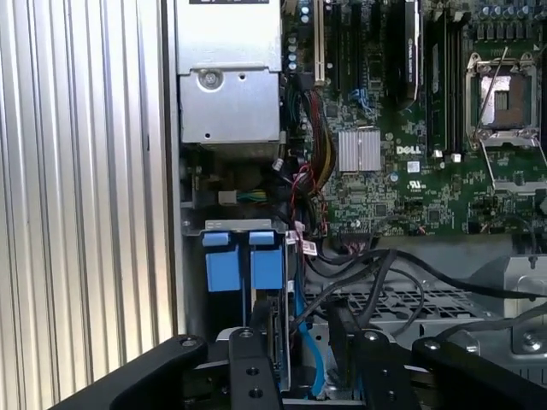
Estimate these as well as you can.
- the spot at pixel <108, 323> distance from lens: 0.377 meters
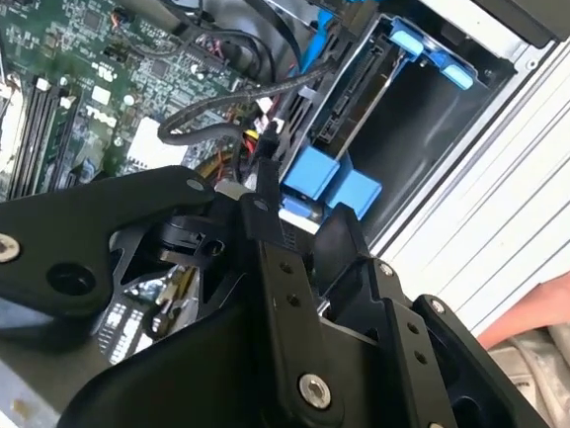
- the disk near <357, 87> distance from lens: 0.203 meters
